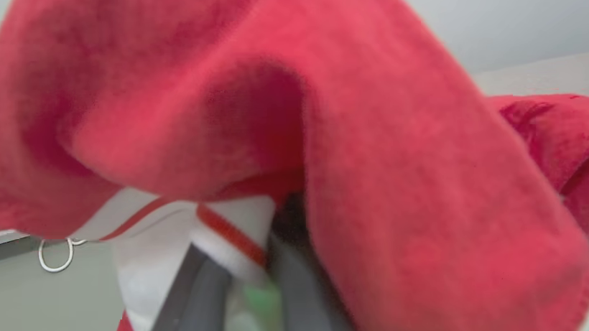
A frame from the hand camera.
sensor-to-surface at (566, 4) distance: 36.7 in.
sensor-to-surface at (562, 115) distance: 8.5 in.
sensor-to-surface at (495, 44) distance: 36.2 in.
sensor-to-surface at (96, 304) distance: 25.8 in.
